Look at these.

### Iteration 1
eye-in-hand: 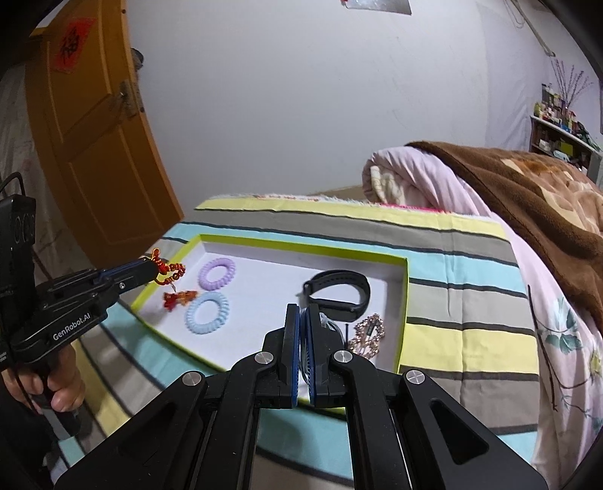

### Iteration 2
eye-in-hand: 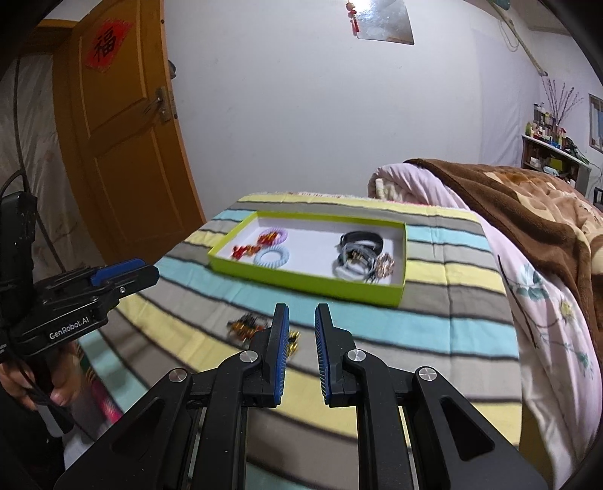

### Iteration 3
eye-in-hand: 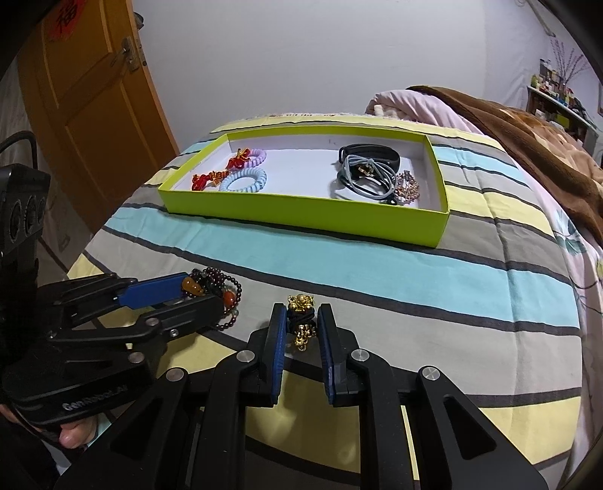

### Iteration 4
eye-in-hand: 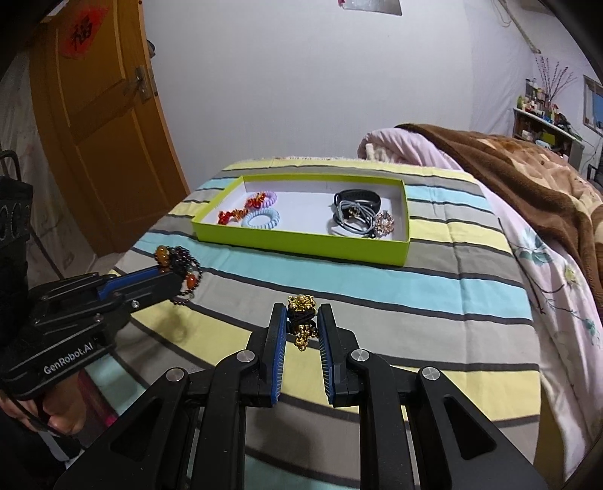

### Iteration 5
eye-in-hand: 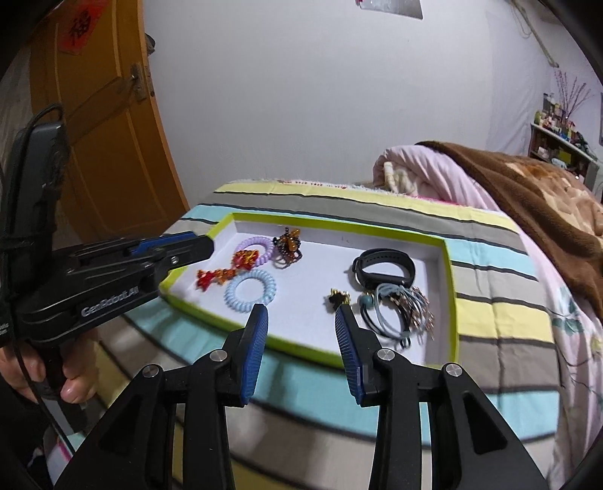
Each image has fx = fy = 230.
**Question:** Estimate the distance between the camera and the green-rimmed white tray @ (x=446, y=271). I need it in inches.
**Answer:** 7.8 inches

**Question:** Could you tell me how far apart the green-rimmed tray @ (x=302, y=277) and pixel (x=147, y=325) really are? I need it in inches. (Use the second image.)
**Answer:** 9.2 inches

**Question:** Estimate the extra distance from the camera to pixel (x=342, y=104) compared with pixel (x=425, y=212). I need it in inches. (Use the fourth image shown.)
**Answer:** 33.5 inches

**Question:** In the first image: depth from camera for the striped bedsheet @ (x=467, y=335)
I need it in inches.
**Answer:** 6.5 inches

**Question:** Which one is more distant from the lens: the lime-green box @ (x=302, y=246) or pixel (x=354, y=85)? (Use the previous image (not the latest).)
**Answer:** pixel (x=354, y=85)

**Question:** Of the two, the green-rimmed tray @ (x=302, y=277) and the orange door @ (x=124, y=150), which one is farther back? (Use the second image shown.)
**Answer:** the orange door

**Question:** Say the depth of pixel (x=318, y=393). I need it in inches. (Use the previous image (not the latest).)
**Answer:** 6.0 inches

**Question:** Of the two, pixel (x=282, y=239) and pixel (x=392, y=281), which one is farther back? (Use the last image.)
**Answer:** pixel (x=282, y=239)

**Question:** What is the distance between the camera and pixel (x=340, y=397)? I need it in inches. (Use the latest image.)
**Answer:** 6.0 inches

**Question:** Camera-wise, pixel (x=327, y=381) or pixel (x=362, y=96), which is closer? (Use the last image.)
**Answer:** pixel (x=327, y=381)

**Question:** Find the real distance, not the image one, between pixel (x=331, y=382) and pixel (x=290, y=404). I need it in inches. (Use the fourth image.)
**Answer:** 4.1 inches

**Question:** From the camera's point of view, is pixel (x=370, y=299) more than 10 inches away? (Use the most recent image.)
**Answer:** no

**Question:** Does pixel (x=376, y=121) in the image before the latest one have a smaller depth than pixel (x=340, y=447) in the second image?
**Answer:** no

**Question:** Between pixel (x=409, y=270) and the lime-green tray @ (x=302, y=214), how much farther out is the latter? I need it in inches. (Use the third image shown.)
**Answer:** 1.1 inches

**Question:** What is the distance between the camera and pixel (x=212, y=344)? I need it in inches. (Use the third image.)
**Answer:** 5.3 inches

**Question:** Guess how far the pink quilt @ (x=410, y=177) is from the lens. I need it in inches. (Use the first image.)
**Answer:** 19.5 inches

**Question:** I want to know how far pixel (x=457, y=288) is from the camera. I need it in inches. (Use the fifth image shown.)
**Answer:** 8.3 inches

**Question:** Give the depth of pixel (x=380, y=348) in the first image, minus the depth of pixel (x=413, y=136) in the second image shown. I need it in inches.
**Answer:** -42.6 inches

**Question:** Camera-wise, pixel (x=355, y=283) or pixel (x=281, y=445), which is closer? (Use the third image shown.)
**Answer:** pixel (x=281, y=445)

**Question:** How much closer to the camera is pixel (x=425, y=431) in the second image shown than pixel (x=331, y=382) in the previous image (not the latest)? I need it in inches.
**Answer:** 1.1 inches

